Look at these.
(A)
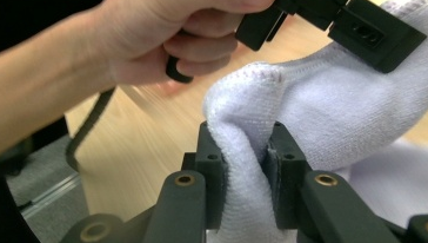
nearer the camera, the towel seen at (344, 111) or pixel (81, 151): The towel seen at (344, 111)
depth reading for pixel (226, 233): 81 mm
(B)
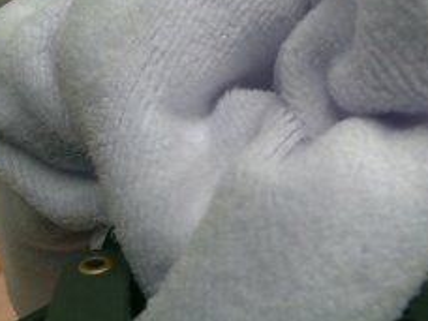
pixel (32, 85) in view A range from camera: 180 mm
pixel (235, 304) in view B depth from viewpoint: 60 mm
